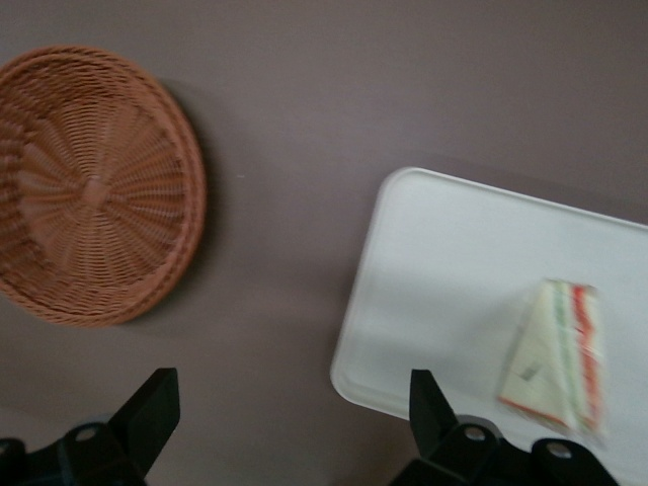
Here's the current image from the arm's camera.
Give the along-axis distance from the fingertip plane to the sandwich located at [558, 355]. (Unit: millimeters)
~224 mm.
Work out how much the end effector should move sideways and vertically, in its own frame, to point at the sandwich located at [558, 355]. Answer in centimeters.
Right 25.2 cm, then down 9.7 cm.
